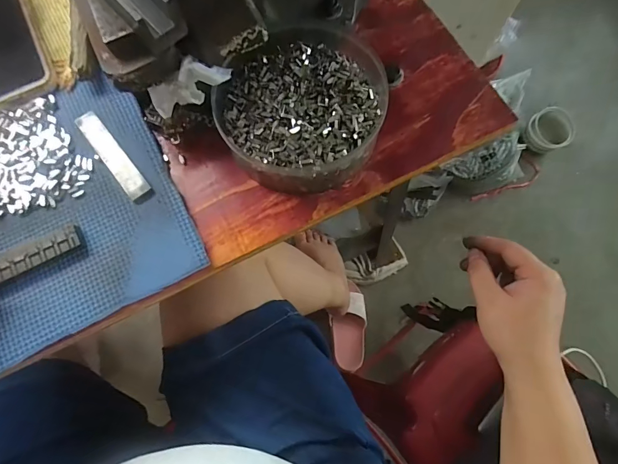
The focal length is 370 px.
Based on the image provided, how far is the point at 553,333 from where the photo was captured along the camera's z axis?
29.1 centimetres

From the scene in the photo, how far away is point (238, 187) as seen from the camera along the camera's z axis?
31.4 cm

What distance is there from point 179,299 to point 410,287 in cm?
75.8

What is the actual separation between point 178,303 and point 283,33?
0.971ft

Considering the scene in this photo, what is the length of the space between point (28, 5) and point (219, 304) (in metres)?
0.356

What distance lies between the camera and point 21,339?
0.915 feet

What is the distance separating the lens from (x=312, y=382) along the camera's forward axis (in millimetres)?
385

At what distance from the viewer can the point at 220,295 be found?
42.3 centimetres

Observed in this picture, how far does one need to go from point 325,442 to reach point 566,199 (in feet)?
3.590

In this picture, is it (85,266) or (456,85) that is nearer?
(85,266)

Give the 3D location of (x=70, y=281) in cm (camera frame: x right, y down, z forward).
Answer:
(-18.6, 3.9, 28.6)

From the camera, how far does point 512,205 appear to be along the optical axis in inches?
45.94

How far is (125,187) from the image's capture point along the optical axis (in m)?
0.300

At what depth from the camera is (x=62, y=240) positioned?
0.928 ft

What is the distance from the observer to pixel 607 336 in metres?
1.060

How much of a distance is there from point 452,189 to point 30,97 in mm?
1067

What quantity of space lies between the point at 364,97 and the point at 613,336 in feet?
3.912

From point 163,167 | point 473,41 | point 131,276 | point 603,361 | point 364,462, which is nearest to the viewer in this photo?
point 131,276

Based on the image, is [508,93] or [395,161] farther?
[508,93]

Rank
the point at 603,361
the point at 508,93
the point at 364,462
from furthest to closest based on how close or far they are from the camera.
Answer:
the point at 603,361 > the point at 508,93 > the point at 364,462

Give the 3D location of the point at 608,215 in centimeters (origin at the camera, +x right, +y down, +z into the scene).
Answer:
(91.7, -5.0, 112.4)

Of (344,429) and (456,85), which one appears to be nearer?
(456,85)

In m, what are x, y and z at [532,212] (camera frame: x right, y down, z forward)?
(0.694, -0.059, 1.140)
